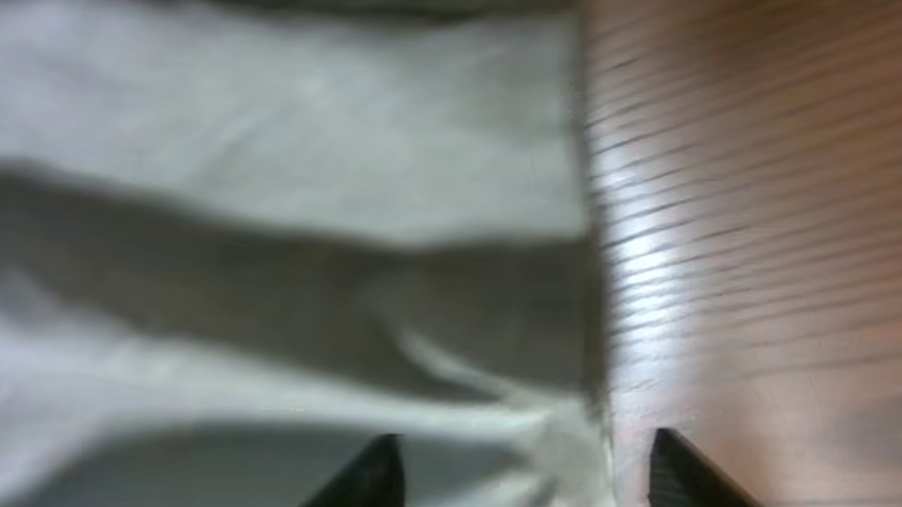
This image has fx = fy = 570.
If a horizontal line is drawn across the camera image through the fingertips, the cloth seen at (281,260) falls above it.
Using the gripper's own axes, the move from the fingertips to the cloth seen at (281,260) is 7.5 cm to the left, 0.1 cm up and 8.7 cm forward.
